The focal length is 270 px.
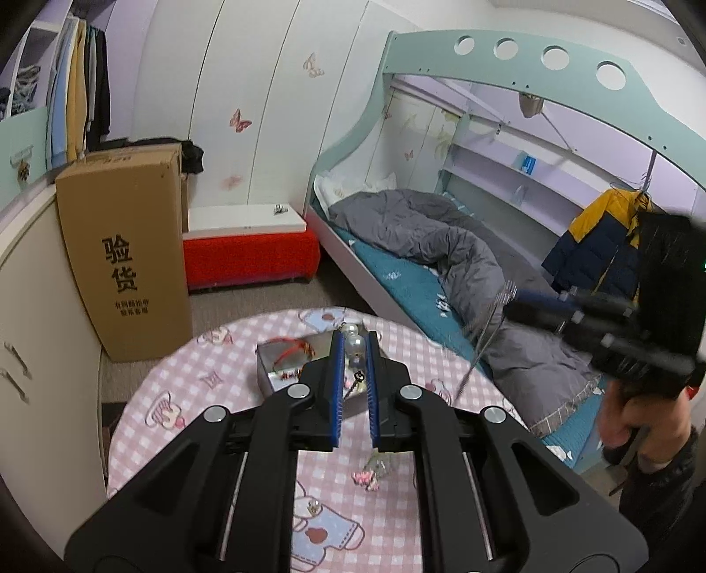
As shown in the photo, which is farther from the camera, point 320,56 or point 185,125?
point 320,56

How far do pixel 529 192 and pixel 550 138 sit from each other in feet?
1.469

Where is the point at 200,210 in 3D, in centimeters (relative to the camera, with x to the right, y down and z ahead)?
(-85.3, -34.3, 130.2)

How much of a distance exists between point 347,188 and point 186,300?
115.2 cm

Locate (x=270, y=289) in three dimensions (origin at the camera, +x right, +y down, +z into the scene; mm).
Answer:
(-489, 97, 1520)

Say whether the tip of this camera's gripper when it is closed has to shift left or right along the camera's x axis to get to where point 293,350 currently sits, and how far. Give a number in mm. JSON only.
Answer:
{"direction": "left", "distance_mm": 73}

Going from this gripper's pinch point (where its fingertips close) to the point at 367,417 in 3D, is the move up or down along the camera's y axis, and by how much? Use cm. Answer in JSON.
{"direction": "down", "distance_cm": 14.7}

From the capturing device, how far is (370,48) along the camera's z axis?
48.78 inches

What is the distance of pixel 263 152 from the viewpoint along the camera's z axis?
1.372m

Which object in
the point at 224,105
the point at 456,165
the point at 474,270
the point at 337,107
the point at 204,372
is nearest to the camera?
the point at 204,372

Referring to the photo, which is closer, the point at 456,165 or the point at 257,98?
the point at 257,98

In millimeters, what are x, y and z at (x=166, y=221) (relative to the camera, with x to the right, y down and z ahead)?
(-585, -159, 690)

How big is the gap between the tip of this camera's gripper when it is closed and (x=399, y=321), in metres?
0.951

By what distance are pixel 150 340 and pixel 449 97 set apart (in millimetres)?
2364

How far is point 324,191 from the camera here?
60.70 inches

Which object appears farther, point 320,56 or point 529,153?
point 529,153

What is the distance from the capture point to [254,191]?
4.868 ft

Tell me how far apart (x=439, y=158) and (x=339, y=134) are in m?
0.927

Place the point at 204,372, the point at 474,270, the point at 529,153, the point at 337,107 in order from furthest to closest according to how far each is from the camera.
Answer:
the point at 529,153 → the point at 337,107 → the point at 474,270 → the point at 204,372

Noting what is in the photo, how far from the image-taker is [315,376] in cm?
9.0

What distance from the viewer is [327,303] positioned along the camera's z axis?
1.562 m

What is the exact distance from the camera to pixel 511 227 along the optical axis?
1.713 m

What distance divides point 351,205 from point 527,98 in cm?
105.8

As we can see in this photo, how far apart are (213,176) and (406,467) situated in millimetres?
1540

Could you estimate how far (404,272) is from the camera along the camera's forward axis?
1.209m

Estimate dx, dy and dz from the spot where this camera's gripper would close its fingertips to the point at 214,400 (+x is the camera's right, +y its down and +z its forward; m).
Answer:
(-0.167, 0.118, 0.137)

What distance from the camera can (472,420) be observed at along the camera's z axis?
6.7cm
